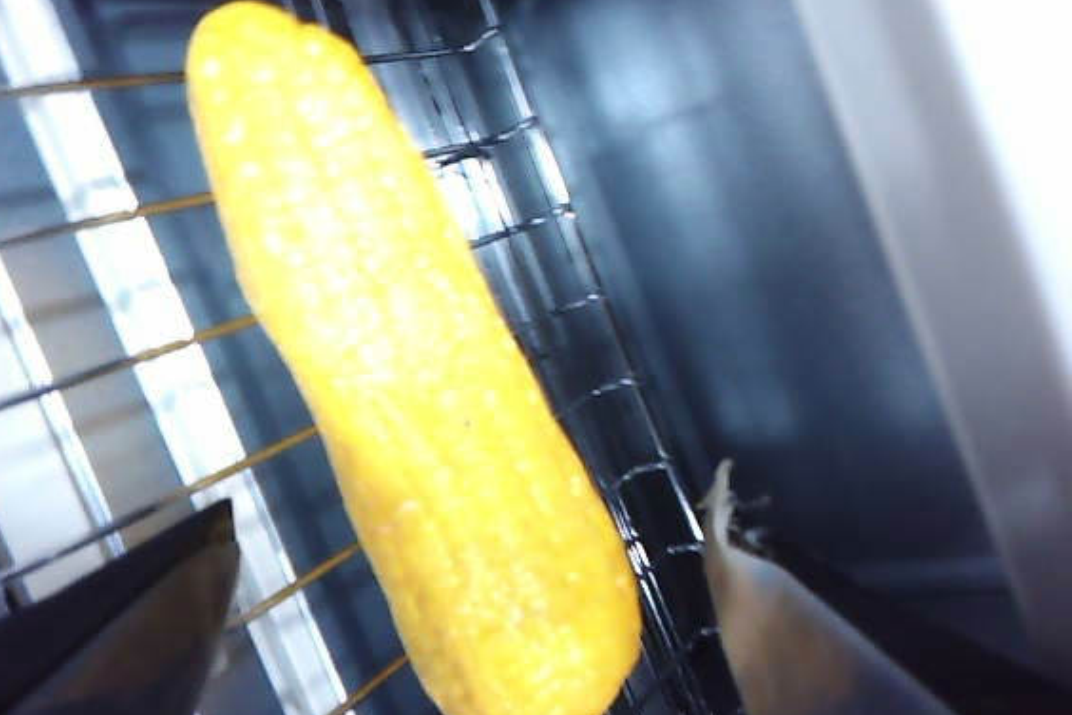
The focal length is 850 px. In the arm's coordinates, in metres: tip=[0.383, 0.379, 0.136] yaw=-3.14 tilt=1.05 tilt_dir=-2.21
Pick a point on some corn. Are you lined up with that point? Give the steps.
Corn: pixel (407, 396)
Spot straight below the gripper: (478, 522)
Gap right in the picture ≈ -0.012 m
Gap up in the picture ≈ 0.019 m
Picture right, in the arm's axes = (cos(yaw), sin(yaw)) = (cos(-3.14), sin(-3.14)) = (-1.000, -0.002)
Picture up, in the arm's axes = (-sin(yaw), cos(yaw)) = (0.002, -1.000)
Move = gap right · picture right + gap up · picture up = -0.012 · (-1.000, -0.002) + 0.019 · (0.002, -1.000) = (0.012, -0.019) m
Target = tip + move = (0.383, 0.379) + (0.012, -0.019) = (0.395, 0.360) m
Length of the move = √(0.012² + (-0.019)²) = 0.022 m
Lined up (within 0.02 m)? 0.022 ≥ 0.02, so no
